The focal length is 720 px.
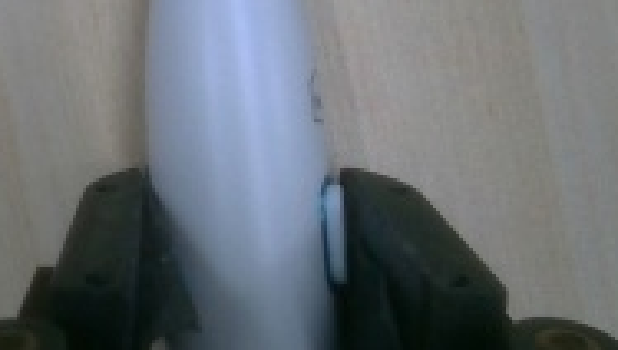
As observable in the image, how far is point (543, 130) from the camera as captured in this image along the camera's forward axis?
0.407 ft

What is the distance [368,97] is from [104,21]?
0.141 feet

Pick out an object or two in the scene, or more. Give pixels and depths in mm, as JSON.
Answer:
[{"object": "toothbrush", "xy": [239, 163], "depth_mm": 85}]

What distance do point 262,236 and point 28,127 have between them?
4.4cm

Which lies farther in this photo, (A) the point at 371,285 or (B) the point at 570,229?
(B) the point at 570,229

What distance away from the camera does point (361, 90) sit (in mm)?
116

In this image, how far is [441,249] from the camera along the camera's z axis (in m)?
0.081

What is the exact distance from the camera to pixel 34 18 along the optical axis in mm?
103

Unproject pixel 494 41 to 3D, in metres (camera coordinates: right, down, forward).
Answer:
(0.028, -0.021, 0.121)

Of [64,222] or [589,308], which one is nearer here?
[64,222]

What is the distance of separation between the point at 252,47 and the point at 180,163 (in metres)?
0.016

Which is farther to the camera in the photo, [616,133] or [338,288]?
[616,133]

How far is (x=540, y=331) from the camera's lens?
0.074 meters

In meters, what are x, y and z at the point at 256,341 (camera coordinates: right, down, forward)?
(-0.007, 0.020, 0.086)

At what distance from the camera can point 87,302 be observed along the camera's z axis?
68 millimetres

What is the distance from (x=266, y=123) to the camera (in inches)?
3.36

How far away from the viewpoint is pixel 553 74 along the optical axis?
0.405 ft
